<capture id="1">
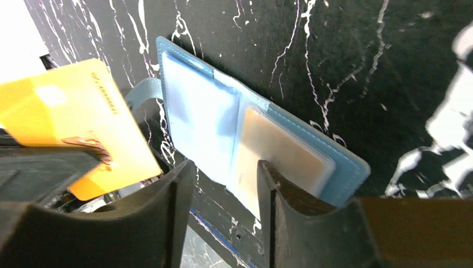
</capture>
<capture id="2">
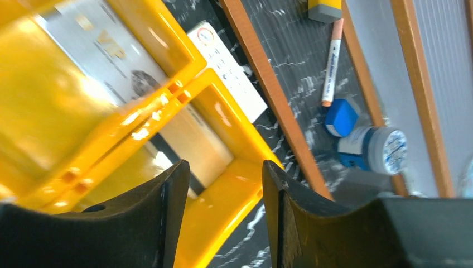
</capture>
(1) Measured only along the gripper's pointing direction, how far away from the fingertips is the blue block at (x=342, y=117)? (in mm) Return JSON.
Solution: {"value_mm": 148}
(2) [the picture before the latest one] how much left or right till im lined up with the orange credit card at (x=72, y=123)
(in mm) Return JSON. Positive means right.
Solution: {"right_mm": -75}
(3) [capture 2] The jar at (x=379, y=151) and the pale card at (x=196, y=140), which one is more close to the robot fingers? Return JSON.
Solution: {"value": "pale card"}
